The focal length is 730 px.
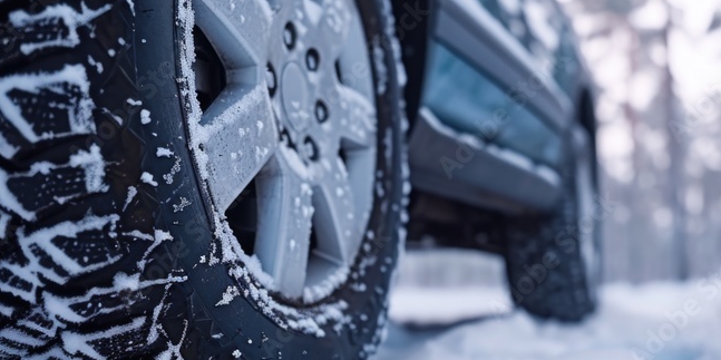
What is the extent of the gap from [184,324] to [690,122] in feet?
34.1

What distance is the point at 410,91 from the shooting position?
1858 mm

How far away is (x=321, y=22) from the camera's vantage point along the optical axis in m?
1.38

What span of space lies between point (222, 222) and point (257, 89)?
0.22m

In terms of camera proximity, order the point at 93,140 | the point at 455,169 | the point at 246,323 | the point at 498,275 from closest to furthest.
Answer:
the point at 93,140
the point at 246,323
the point at 455,169
the point at 498,275

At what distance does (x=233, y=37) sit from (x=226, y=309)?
0.41m

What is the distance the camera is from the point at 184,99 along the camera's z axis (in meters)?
0.99

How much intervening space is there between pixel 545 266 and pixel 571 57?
969mm

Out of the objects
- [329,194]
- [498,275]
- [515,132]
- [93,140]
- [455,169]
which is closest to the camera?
[93,140]

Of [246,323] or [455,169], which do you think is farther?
[455,169]

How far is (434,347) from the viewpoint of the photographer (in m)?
2.15

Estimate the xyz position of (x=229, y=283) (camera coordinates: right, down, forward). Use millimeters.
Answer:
(-182, 144, 1031)

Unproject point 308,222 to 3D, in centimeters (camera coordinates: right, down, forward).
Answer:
(-9, 7, 128)

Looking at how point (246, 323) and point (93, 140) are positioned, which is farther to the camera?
point (246, 323)

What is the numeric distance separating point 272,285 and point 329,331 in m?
0.17

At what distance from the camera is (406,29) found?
1.86 metres

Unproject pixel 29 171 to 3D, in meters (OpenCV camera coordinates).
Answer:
(-0.37, -0.01, 0.85)

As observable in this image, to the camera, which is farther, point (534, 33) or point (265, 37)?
point (534, 33)

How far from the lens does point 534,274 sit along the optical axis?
10.6 ft

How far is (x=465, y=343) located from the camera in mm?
2182

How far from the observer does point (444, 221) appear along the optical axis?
303 centimetres

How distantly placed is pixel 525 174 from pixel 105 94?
197 centimetres

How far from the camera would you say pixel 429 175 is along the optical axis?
202 cm
